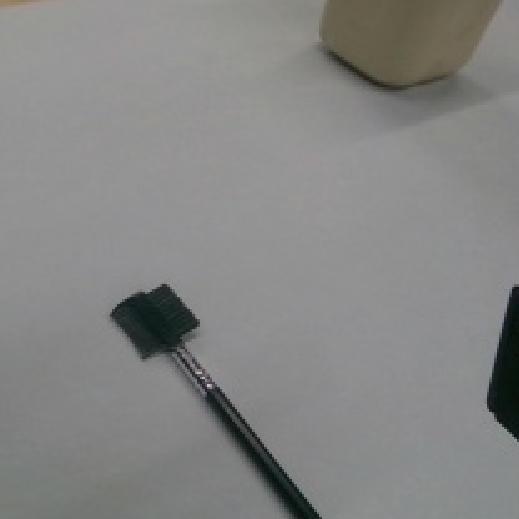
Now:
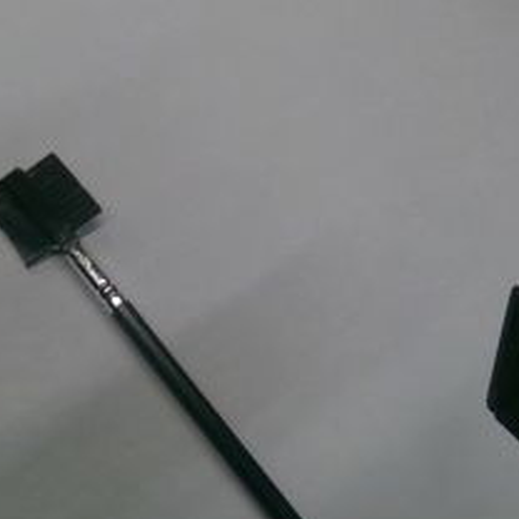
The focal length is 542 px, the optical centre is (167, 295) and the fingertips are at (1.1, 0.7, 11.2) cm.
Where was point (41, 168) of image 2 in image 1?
[157, 292]
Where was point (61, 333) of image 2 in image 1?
[165, 408]
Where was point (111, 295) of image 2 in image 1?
[205, 382]
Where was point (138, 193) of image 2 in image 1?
[227, 315]
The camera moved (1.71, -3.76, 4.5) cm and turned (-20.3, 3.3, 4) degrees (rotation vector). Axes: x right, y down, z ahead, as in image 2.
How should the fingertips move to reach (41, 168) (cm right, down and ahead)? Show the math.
In image 1: (157, 292)
Lens distortion: small
Without the rotation = (157, 292) rotated by (20.3, -3.3, -4) degrees = (116, 93)
Parallax in x = 116 − 41 = 75 px
Pixels from centre = 116 − 167 = -51 px
Depth = (focal length × move right − pixels from centre × move ahead) / parallax = (542 × 1.71 − (-51) × 4.5) / 75 = (926.82 − (-229.5)) / 75 = 1156.32 / 75 = 15.4 cm
Right of the camera = (x − centre x) × depth / focal length = (41 − 167) × 15.4 / 542 = -3.6 cm
Down from the camera = (y − centre y) × depth / focal length = (168 − 295) × 15.4 / 542 = -3.6 cm
Offset = (right, down, depth) − fingertips = (-3.6, -3.6, 15.4) − (1.1, 0.7, 11.2) = (-4.7, -4.3, 4.2) cm
Between the fingers? no
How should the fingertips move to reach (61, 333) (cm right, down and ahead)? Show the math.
In image 1: (165, 408)
Lens distortion: small
Without the rotation = (165, 408) rotated by (20.3, -3.3, -4) degrees = (135, 215)
Parallax in y = 215 − 333 = -118 px
Pixels from centre = 215 − 295 = -80 px
Depth = (focal length × move down − pixels from centre × move ahead) / parallax = (542 × (-3.76) − (-80) × 4.5) / (-118) = (-2037.92 − (-360)) / (-118) = -1677.92 / (-118) = 14.2 cm
Right of the camera = (x − centre x) × depth / focal length = (61 − 167) × 14.2 / 542 = -2.8 cm
Down from the camera = (y − centre y) × depth / focal length = (333 − 295) × 14.2 / 542 = 1.0 cm
Offset = (right, down, depth) − fingertips = (-2.8, 1.0, 14.2) − (1.1, 0.7, 11.2) = (-3.9, 0.3, 3.0) cm
Between the fingers? no
